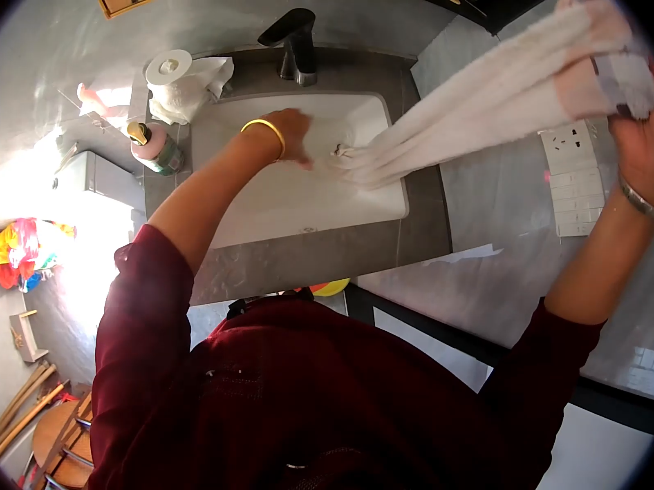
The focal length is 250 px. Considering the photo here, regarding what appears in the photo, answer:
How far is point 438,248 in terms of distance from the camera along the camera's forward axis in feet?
1.673

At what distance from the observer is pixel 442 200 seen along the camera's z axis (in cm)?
50.8

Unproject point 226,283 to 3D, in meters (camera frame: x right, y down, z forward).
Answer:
(-0.169, 0.065, 0.397)

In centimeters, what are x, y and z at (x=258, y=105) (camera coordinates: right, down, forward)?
(-15.9, -32.9, 51.4)

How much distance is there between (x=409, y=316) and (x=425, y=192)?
40.1cm

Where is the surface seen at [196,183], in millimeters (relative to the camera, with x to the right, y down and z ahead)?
(-131, -63, 225)

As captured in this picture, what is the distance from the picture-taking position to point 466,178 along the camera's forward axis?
433 millimetres

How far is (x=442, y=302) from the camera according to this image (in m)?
0.582

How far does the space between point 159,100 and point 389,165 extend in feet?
1.407

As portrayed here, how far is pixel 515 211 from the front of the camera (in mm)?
336

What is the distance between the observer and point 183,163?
37.8cm

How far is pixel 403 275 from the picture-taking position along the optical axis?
0.764 meters

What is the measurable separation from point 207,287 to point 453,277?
51.4 centimetres

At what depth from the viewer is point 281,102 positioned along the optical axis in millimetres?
542

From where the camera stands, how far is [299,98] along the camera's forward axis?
1.828 ft

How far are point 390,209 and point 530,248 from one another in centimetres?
29.9
